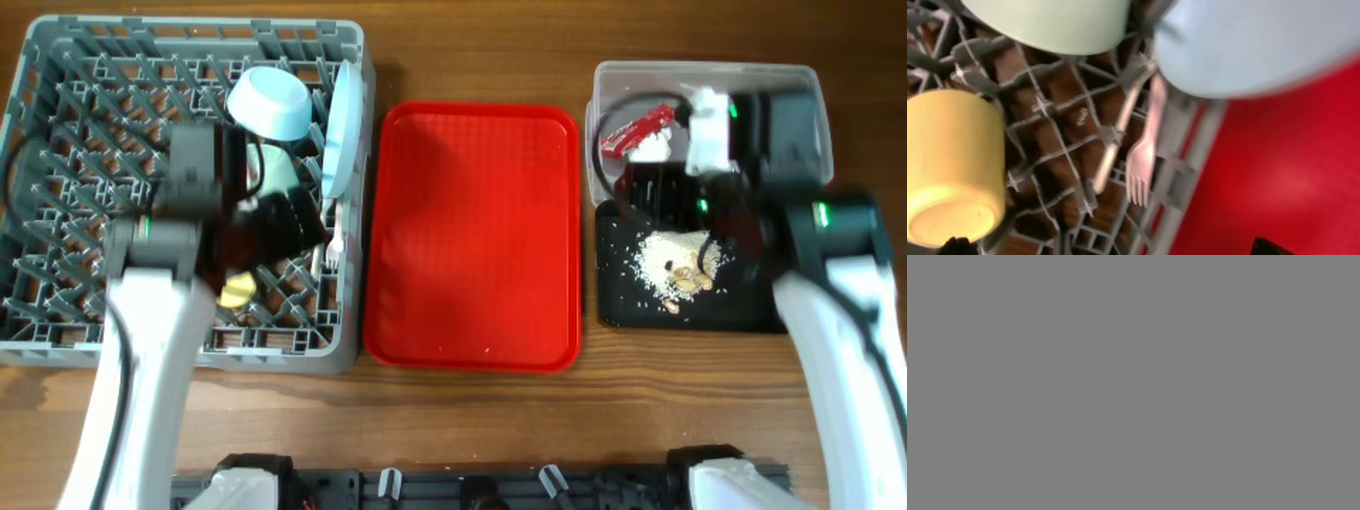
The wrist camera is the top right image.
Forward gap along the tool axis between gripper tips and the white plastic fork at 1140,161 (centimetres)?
Around 14.3 cm.
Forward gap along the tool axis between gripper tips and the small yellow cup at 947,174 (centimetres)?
Around 6.0 cm.
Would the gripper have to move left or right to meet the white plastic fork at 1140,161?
Right.
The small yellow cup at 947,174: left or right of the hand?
Left.
